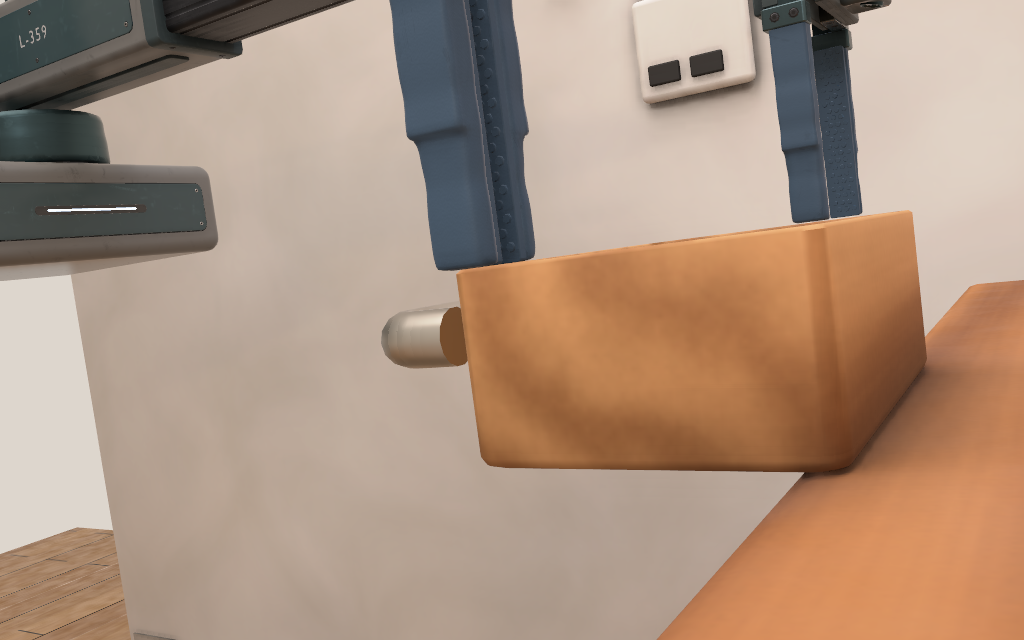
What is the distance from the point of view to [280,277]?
5.503 feet

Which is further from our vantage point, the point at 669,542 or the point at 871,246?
the point at 669,542

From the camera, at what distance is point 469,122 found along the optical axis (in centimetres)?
24.1

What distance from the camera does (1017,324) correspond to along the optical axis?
348 mm

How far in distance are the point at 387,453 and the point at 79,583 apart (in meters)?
1.758

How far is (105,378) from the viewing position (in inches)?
78.74

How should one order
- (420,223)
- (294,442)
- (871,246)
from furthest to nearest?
(294,442) > (420,223) > (871,246)

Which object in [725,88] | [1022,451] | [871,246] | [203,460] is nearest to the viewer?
[1022,451]

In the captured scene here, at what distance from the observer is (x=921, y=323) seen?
27.5 cm

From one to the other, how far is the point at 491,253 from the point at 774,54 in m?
0.274

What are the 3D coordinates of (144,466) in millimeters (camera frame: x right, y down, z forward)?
(-810, 323, 1967)

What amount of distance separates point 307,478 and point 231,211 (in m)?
0.534

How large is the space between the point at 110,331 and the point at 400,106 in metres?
0.933

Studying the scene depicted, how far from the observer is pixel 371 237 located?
61.06 inches

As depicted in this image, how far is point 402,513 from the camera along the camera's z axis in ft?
5.231

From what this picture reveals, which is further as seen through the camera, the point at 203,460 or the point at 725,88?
the point at 203,460

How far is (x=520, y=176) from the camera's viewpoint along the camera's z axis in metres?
0.262

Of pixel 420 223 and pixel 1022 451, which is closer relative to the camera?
pixel 1022 451

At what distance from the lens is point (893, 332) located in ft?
0.757

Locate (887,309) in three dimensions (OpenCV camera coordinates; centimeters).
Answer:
(9.5, -0.3, 22.6)

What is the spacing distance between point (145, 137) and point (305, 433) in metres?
0.701

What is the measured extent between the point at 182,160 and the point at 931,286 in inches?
54.41

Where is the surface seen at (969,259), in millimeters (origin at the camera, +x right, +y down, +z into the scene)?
(551, -73, 1075)
